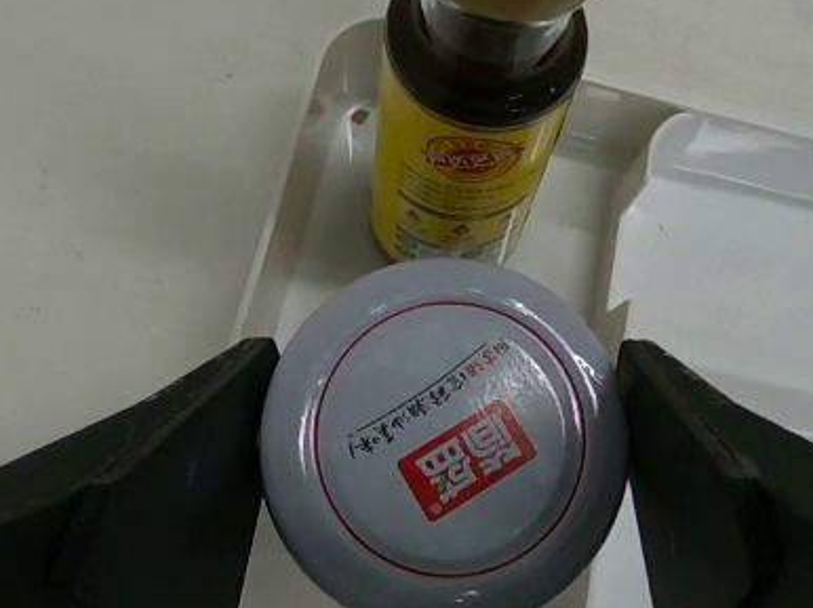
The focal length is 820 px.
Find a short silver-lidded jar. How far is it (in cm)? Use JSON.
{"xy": [443, 421], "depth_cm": 13.1}
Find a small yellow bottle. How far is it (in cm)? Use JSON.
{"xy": [485, 68], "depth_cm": 13.8}
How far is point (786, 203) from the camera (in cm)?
25.7
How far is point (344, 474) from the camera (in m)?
0.128
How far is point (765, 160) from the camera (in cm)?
23.8
